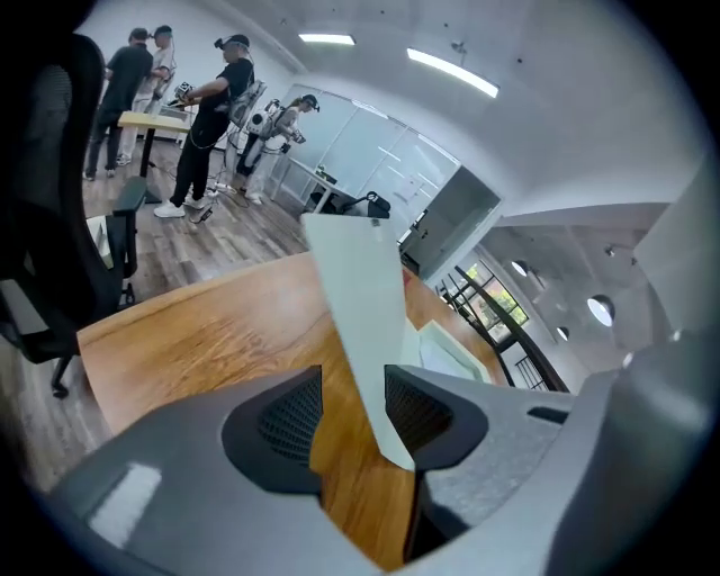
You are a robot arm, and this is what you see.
**In this picture, how far from the camera is the spot at pixel (376,207)? Tell me briefly.**
8.4ft, roughly.

**What's the length of the vector from the spot at pixel (438,152) to the spot at pixel (263,248)? Tell me briefly.**
Close to 9.8ft.

**How far away does the spot at pixel (410,277) sit from the point where this was shot? Tell me briefly.**
Maybe 1.9ft.

**What's the difference between how far the spot at pixel (438,152) is and how far the spot at pixel (263,248) is from the camera? Tell me briefly.**
Close to 2.4ft.

**Distance between the spot at pixel (377,187) and the spot at pixel (439,276) please
Tell me briefly.**
Straight line: 6.3ft.

**If you measured straight from the spot at pixel (286,194) to the spot at pixel (410,277) with a ruler, what would you get? Tell me briefly.**
approx 11.5ft

**Along the viewing direction, how far away is the spot at pixel (286,194)? Answer in a sentence.**
The spot at pixel (286,194) sits about 10.1ft away.

